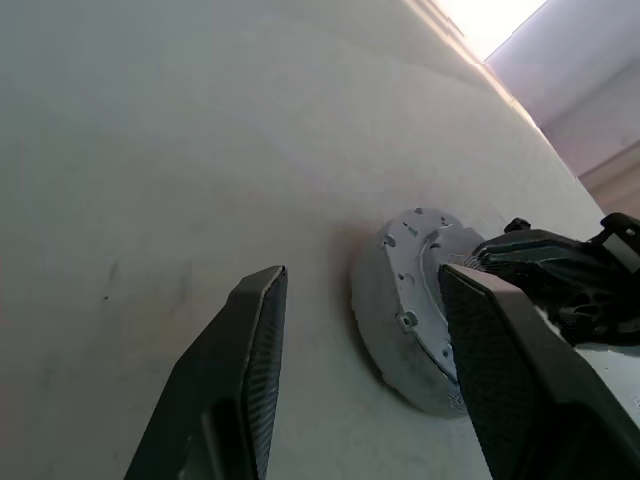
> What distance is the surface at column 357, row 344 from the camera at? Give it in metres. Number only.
0.165
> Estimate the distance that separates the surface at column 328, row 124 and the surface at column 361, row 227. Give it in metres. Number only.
0.074
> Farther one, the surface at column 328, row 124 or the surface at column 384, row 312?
surface at column 328, row 124
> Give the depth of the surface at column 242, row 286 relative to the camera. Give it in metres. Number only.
0.088
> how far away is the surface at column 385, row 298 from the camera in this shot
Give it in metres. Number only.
0.155
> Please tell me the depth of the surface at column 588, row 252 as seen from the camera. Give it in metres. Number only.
0.183
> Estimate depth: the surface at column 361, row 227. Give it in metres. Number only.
0.205
